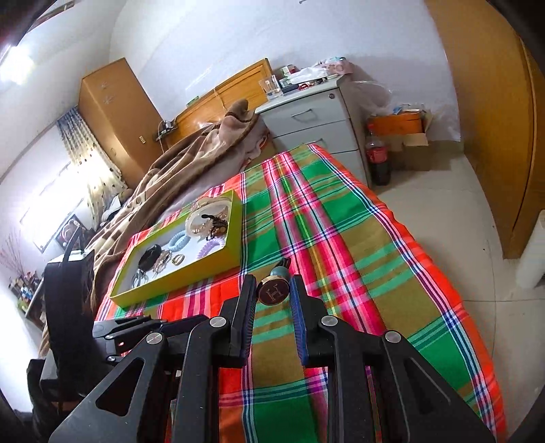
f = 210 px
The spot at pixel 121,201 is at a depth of 202 cm.
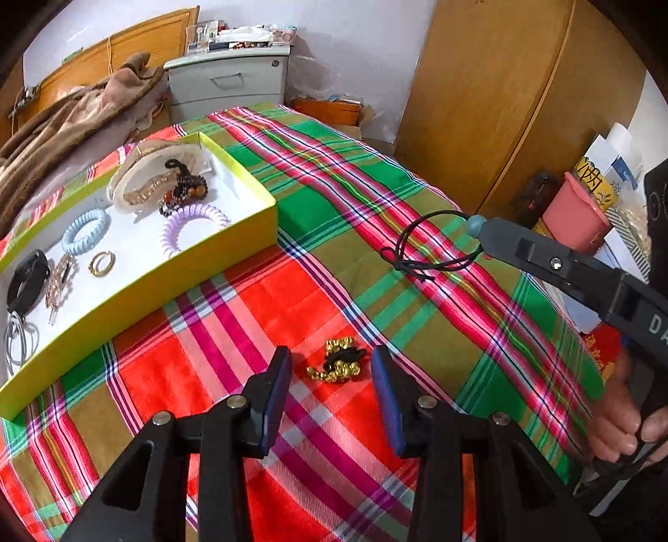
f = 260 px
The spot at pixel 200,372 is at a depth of 11 cm.
